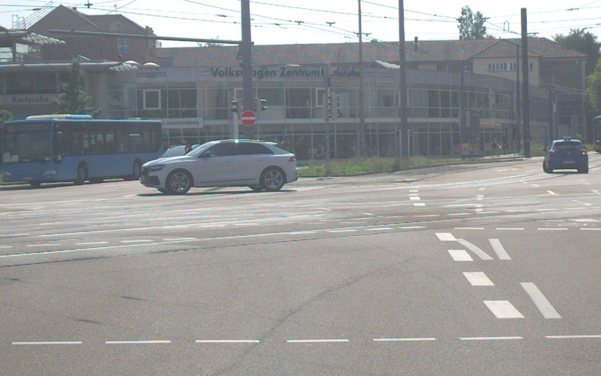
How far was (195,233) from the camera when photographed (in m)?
24.1

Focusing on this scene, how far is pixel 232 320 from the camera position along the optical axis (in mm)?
13000

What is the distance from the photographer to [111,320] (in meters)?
12.8

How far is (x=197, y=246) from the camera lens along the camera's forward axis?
68.7 ft

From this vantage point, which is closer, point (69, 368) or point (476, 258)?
point (69, 368)

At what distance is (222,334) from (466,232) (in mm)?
11686

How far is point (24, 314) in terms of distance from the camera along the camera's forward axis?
13.4 m

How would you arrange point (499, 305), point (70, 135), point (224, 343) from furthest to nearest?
point (70, 135)
point (499, 305)
point (224, 343)

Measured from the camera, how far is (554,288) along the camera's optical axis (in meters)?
15.7

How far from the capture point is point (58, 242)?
22.7 meters

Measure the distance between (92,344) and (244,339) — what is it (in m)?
1.22

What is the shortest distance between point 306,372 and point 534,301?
4962 millimetres

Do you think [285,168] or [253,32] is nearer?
[285,168]

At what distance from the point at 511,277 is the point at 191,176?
1138 inches

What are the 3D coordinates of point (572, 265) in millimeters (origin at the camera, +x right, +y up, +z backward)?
(3405, -958, -18171)

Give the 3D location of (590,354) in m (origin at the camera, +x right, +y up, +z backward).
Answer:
(2.18, -1.24, -10.90)

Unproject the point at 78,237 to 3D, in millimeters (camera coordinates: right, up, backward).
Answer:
(-3558, -794, -23456)

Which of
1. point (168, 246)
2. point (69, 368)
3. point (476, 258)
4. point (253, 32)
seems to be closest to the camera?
point (69, 368)

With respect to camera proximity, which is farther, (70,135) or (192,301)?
(70,135)

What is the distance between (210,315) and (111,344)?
1.99 m

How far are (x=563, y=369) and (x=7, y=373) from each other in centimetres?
382

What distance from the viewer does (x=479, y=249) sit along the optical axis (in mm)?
20269

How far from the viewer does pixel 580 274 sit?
56.3 ft
